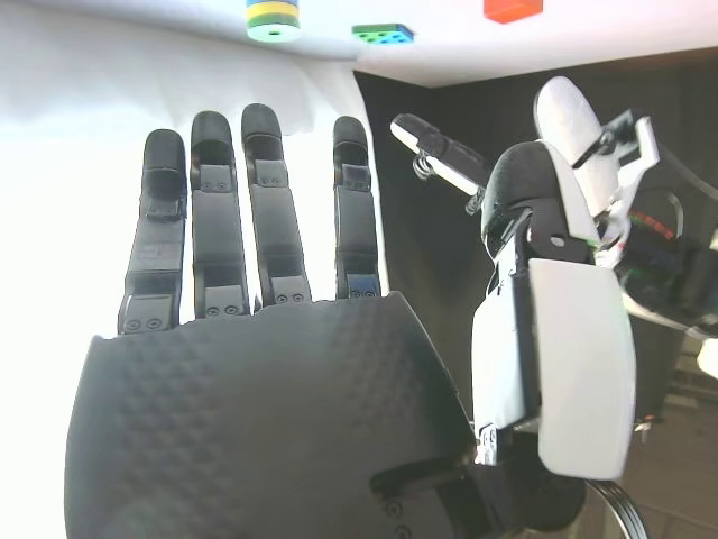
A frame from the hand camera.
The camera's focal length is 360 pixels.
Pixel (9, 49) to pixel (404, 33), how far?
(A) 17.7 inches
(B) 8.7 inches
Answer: (A) 17.7 inches
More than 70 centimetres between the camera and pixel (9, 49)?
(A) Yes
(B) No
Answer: (B) No
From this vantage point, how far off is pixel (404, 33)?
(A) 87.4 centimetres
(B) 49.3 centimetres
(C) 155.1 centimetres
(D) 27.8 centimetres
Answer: (B) 49.3 centimetres
